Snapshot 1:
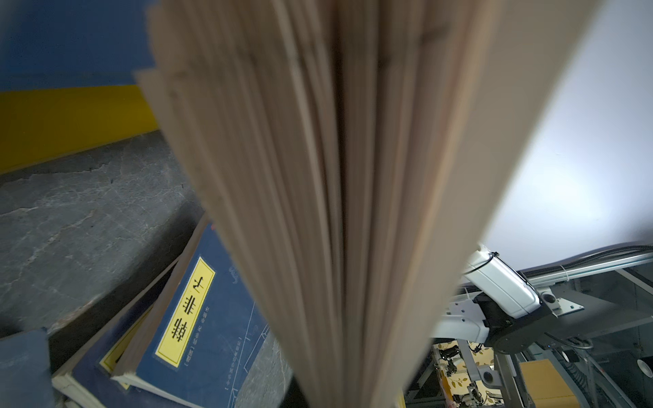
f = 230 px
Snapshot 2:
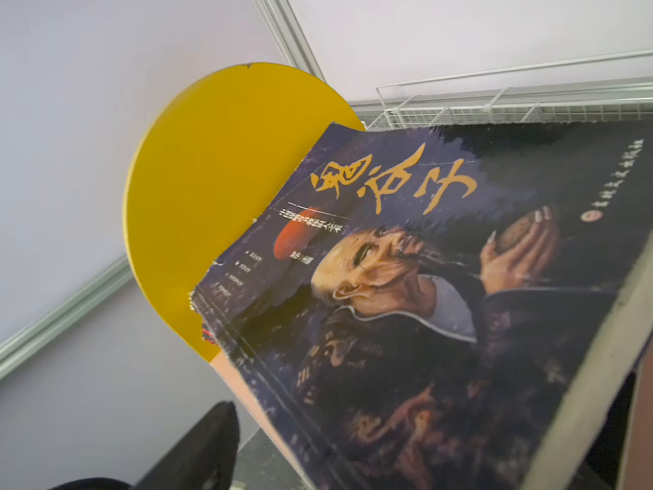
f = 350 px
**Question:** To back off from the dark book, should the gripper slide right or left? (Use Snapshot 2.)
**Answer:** left

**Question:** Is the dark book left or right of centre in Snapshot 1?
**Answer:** left

